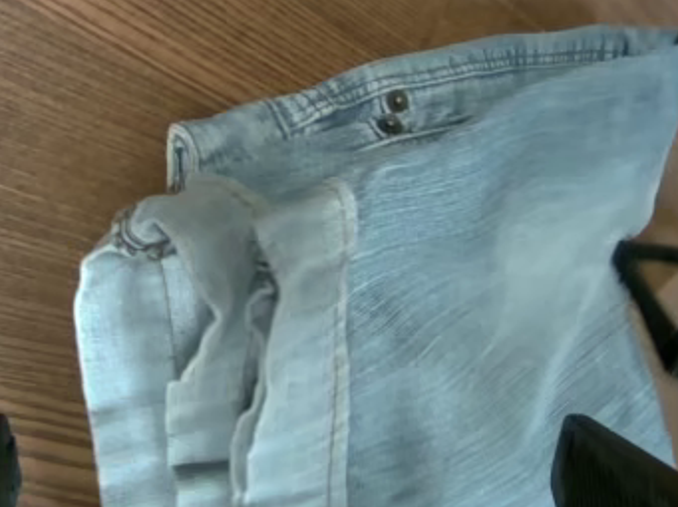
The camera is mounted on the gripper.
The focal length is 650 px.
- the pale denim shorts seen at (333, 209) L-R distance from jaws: Right: 1.4cm.
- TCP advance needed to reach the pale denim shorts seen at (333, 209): 11.7cm.
